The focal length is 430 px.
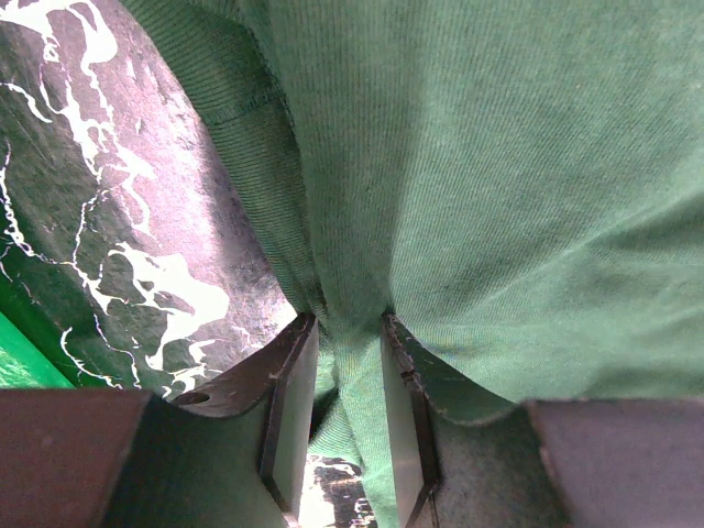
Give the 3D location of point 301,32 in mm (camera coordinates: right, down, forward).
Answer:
(-10, -48, 86)

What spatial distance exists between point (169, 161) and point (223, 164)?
0.013 meters

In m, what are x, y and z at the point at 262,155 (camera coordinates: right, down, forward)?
(-0.023, -0.028, 0.108)

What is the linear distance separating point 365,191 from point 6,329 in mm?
116

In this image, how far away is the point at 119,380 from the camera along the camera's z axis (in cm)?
16.1

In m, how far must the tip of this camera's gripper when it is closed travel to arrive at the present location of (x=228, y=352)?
0.047

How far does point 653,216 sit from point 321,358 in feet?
0.394

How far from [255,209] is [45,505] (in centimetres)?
9.7

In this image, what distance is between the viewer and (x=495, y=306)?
0.153m

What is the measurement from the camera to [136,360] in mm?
155

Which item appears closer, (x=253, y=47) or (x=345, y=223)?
(x=253, y=47)

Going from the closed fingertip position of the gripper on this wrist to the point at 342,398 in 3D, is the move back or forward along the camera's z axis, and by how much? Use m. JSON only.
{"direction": "forward", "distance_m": 0.030}

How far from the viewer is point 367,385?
178 millimetres

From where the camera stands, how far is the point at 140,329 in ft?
0.475

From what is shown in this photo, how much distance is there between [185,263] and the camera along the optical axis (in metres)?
0.129

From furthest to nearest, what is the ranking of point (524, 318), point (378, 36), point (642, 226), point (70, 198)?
point (524, 318) > point (642, 226) > point (70, 198) > point (378, 36)

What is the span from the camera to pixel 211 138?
105 mm

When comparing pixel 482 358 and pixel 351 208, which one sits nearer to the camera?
pixel 351 208

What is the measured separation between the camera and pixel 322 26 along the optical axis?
8.5cm

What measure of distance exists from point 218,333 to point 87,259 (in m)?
0.048

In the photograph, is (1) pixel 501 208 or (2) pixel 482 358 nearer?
(1) pixel 501 208

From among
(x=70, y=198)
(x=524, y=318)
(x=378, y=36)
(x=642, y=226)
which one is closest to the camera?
(x=378, y=36)

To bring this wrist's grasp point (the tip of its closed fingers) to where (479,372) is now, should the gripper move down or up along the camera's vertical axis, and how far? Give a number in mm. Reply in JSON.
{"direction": "down", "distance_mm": 25}

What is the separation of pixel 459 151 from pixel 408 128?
1.6cm

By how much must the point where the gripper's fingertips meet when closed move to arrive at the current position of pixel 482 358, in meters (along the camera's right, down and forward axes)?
(0.055, 0.018, 0.026)

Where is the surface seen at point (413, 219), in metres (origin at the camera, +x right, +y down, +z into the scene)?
(0.017, -0.014, 0.125)

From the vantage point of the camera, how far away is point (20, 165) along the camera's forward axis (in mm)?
103
